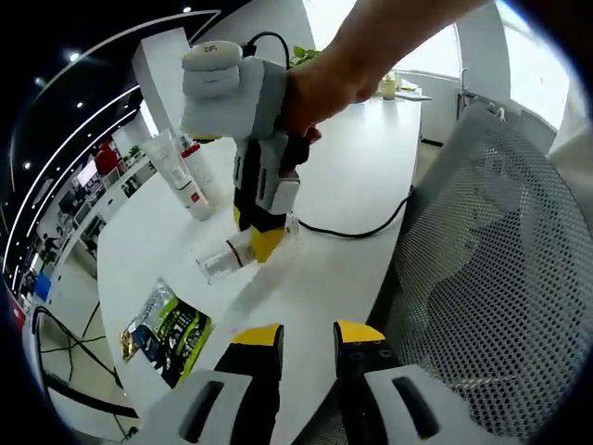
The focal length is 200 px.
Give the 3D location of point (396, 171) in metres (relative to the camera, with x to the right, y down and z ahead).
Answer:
(0.161, -0.112, 0.309)

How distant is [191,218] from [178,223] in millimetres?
38

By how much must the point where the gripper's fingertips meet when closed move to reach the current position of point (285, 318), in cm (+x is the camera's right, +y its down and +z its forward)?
(-1.7, 3.4, 6.0)

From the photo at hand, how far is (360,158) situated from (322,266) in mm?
252

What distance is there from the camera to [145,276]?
27.2 cm

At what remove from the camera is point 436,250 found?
16.2 cm

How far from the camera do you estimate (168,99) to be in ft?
5.23

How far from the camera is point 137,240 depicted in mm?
370

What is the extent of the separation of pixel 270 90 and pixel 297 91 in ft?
0.07

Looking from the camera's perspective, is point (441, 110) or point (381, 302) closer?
point (381, 302)

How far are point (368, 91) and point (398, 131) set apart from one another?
401mm

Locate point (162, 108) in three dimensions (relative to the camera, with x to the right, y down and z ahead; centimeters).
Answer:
(-186.2, -163.3, 163.4)

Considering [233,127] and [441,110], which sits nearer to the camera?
[233,127]

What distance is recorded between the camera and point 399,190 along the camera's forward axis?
27.3cm

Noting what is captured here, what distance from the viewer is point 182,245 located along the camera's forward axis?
30.3 cm

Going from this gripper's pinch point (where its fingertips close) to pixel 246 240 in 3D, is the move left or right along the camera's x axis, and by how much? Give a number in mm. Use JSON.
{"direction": "left", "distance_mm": 56}

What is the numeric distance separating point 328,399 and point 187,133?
23.2cm

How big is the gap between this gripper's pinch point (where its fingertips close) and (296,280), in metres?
0.09

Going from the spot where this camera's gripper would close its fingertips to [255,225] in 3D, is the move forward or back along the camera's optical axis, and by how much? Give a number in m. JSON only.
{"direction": "forward", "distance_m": 0.047}

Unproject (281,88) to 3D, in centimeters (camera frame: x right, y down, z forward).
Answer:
(-1.7, -10.0, 10.6)

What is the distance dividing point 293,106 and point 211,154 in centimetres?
66.0

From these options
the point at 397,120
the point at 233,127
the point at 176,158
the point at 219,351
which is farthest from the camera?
the point at 397,120

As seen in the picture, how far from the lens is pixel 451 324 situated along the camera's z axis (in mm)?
105

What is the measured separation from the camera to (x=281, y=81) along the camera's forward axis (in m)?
0.10

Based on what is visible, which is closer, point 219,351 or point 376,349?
point 376,349

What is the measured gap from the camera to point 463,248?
12.5cm

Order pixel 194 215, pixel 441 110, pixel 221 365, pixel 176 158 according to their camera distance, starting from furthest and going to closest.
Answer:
pixel 441 110 → pixel 194 215 → pixel 176 158 → pixel 221 365
